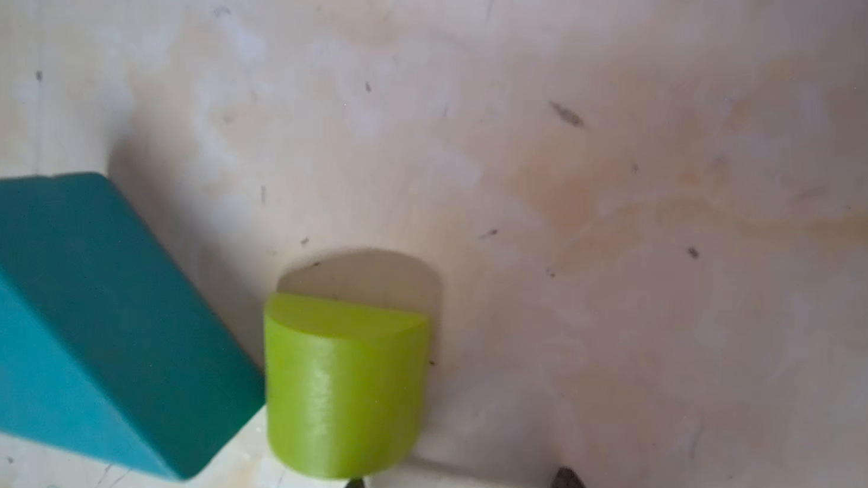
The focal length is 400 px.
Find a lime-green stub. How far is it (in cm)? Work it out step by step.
Location: (346, 385)
Edge pixels: (265, 380), (423, 401)
Apparent size = √((423 - 265)² + (401 - 380)²) = 159 px
True size ≈ 3.3 cm
Distance from the camera = focal length · true size / apparent size = 400 · 3.3 / 159 = 8.3 cm
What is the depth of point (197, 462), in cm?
7.8
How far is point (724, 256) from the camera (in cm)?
8.0
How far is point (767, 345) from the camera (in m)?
0.083
